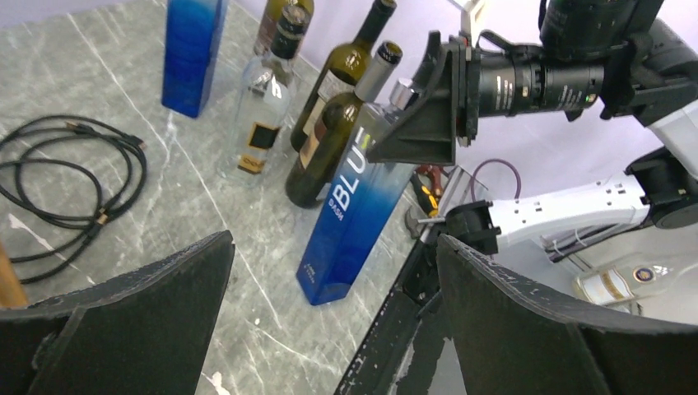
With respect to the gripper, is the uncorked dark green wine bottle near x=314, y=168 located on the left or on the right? left
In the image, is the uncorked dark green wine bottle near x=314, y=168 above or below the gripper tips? above
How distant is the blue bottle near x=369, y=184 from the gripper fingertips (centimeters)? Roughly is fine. 22cm
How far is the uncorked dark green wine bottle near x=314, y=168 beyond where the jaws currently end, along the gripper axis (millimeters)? 275mm
